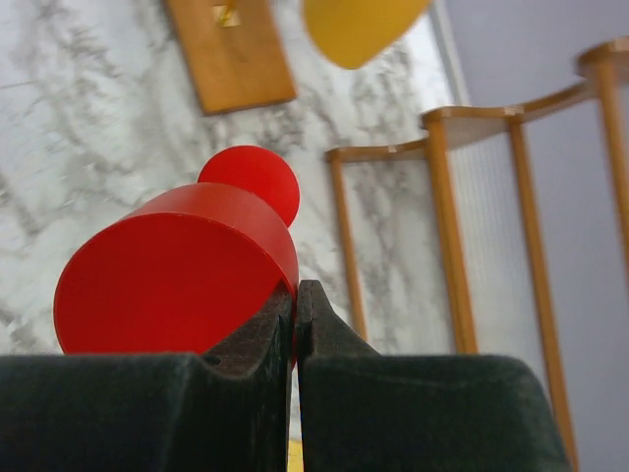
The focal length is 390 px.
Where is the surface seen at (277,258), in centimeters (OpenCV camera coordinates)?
(-1.3, 0.7, 13.2)

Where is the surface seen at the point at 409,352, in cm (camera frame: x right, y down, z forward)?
(13.0, 16.0, 54.0)

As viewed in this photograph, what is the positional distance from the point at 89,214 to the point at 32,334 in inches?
4.82

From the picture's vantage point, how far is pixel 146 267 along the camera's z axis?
0.432 ft

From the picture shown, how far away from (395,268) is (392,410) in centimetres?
52.2

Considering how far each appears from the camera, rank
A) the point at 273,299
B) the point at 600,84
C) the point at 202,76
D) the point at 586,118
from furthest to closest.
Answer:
the point at 586,118
the point at 202,76
the point at 600,84
the point at 273,299

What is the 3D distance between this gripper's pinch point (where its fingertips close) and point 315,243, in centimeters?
34.3

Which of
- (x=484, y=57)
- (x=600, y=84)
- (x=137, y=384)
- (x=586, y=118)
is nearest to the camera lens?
(x=137, y=384)

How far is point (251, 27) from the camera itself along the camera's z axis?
45.8 cm

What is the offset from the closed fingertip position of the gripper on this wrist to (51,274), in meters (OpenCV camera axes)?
(-0.246, 0.017, 0.217)

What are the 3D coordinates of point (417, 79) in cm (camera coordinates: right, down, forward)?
(15.6, -24.5, 59.4)

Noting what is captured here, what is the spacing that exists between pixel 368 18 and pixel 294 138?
0.734ft

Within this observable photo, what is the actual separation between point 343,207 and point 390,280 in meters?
0.129

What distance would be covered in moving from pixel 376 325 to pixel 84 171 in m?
0.389

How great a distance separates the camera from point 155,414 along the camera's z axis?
0.031 meters

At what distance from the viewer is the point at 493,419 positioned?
3.1 cm

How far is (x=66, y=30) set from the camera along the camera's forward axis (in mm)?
389

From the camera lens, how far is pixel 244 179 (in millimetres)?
268

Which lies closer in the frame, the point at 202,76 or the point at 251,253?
the point at 251,253

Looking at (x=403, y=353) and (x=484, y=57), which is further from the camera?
(x=484, y=57)

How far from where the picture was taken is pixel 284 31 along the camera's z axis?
499 mm

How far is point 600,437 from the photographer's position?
582 millimetres

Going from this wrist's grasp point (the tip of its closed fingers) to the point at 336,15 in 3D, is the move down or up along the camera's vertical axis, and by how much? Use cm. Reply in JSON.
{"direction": "up", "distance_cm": 18.5}

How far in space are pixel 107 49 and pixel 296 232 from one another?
285 mm

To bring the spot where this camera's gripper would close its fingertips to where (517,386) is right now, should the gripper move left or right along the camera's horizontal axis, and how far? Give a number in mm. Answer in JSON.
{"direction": "right", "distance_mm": 24}

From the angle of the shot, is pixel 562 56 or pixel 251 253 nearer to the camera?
pixel 251 253

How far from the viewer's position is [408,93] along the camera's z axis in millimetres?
583
